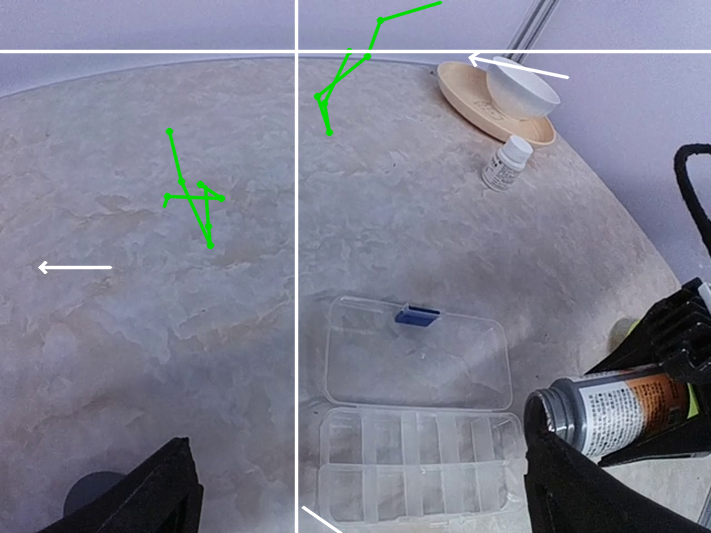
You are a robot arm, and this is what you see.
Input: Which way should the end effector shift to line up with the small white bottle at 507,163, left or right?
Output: right
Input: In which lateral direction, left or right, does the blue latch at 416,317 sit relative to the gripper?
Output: right
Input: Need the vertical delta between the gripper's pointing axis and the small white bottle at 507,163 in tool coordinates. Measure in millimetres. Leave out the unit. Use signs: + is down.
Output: -18
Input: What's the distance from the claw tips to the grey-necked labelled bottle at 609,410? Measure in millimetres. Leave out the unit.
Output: 161
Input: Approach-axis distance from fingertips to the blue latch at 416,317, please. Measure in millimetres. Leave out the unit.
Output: 157
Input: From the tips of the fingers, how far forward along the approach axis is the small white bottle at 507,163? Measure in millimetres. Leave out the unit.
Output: 321
